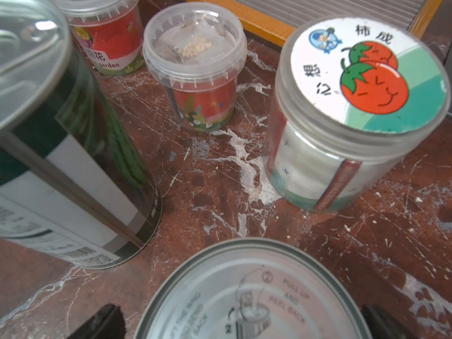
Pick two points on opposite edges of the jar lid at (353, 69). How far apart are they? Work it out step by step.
Actual size: about 7.8 cm
Opposite edges: (293, 43), (446, 109)
Size in pixels = sqrt((446 - 293)^2 + (109 - 43)^2) = 167 px
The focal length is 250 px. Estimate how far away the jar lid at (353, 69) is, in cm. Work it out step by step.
Distance from the camera = focal length * actual size / size in pixels = 250 * 7.8 / 167 = 11.7 cm
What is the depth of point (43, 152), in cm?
7.8
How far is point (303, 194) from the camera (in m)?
0.163
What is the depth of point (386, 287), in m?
0.160
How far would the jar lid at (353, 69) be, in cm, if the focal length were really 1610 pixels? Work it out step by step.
Distance from the camera = focal length * actual size / size in pixels = 1610 * 7.8 / 167 = 75.2 cm
